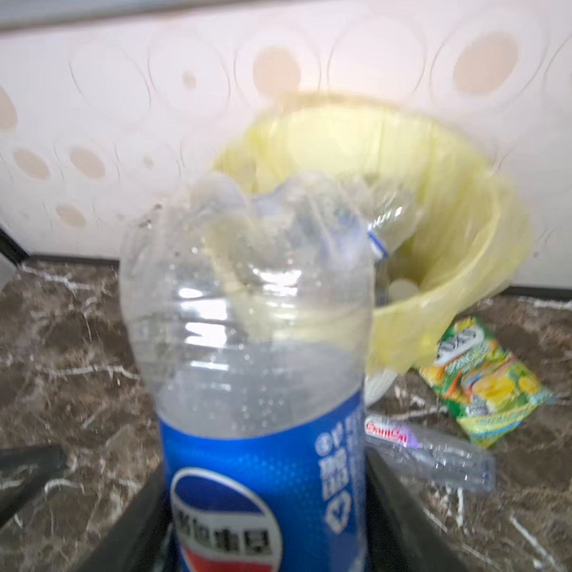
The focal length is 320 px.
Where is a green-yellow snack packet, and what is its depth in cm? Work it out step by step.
Pixel: (491, 392)
Edges: (447, 405), (511, 352)
Apparent size = √((511 - 447)² + (405 - 352)²) = 83 px
Actual size ≈ 11.9 cm
Distance = focal length · actual size / apparent size = 320 · 11.9 / 83 = 45.9 cm
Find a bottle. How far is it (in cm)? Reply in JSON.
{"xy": [259, 461], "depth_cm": 6.0}
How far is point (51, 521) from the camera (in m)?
0.43
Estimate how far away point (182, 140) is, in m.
0.47
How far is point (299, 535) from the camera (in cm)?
6.2
